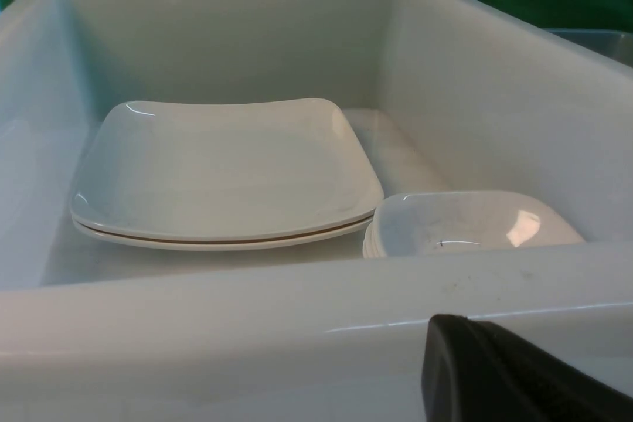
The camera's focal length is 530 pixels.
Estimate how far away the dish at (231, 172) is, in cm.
43.8
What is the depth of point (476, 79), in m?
0.425
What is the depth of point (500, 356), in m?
0.097
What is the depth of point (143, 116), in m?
0.524
